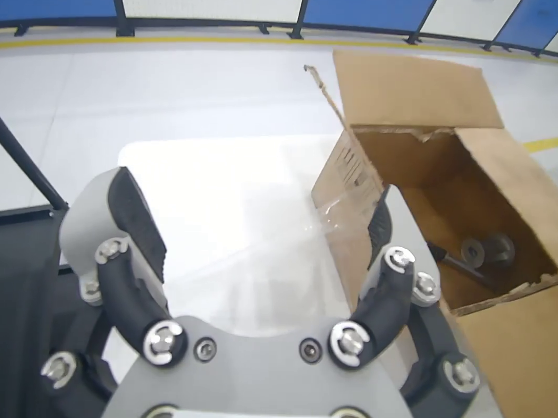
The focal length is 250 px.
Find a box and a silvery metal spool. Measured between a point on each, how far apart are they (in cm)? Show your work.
Box: at (423, 126), depth ≈ 35.8 cm
Silvery metal spool: at (496, 249), depth ≈ 37.0 cm
Offset across the image ≈ 23.0 cm
Depth offset = 37.0 − 35.8 = 1.2 cm
Total distance = √(offset across the image² + depth offset²) = √(23.0² + 1.2²) = 23.0 cm
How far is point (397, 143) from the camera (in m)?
0.371
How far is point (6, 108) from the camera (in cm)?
127.5
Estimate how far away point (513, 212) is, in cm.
36.9
